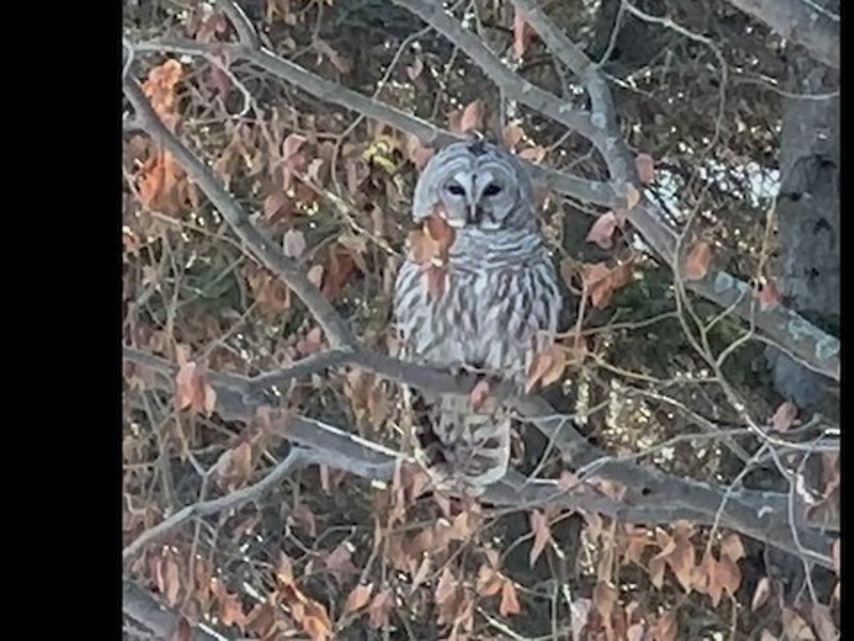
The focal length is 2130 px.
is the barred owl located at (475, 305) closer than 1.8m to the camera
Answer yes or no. No
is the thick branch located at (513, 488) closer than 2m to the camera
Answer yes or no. No
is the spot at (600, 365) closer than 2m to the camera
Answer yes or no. No
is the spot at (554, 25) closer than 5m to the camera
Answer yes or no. Yes
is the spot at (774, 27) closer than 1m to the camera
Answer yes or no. No
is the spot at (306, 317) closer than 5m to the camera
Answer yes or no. Yes
